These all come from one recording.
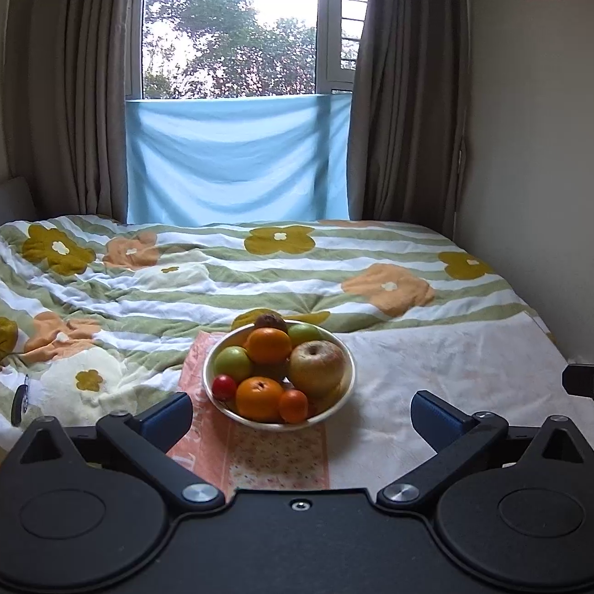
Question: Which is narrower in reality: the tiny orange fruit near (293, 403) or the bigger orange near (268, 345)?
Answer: the tiny orange fruit

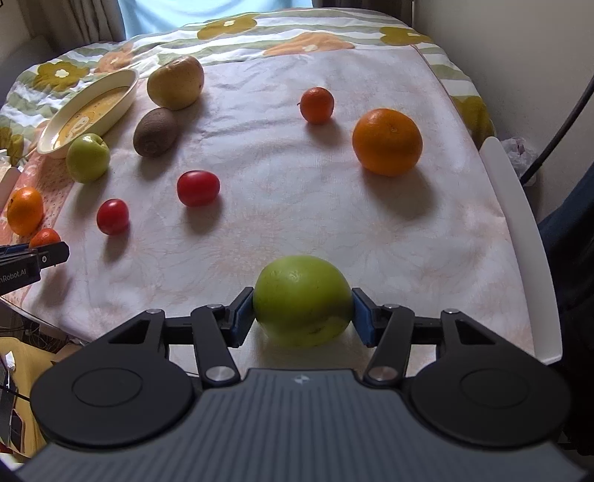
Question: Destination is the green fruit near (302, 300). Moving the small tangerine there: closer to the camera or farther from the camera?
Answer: closer

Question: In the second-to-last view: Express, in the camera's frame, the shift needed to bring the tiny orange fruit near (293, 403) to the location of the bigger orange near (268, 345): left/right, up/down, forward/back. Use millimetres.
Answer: 33mm to the left, 59mm up, 59mm forward

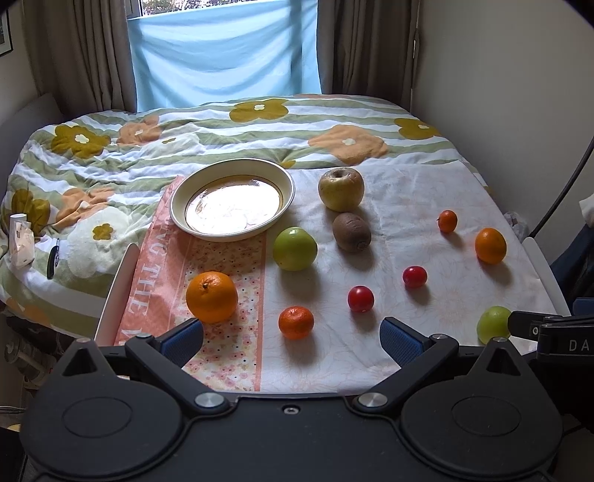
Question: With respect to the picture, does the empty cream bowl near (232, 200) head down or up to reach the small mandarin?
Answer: down

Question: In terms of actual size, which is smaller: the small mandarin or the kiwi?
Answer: the small mandarin

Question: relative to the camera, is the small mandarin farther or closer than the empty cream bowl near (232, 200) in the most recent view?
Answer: closer

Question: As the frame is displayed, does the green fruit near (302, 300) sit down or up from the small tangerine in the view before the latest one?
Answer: down

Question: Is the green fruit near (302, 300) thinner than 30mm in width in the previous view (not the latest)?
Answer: no

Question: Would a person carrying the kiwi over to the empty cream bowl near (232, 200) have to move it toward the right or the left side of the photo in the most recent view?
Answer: left

